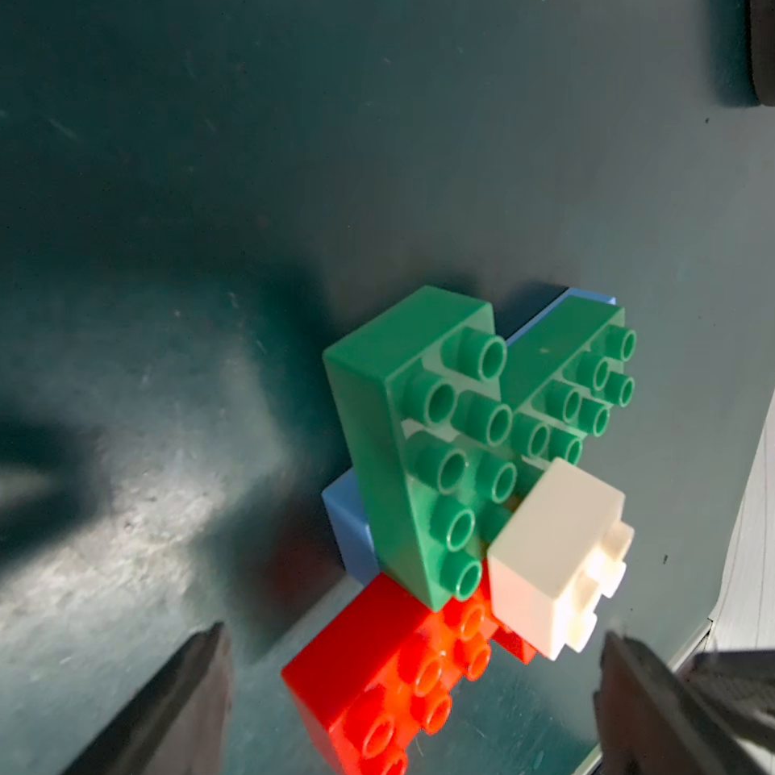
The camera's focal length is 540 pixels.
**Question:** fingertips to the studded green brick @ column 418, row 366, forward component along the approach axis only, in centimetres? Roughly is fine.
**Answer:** 3 cm

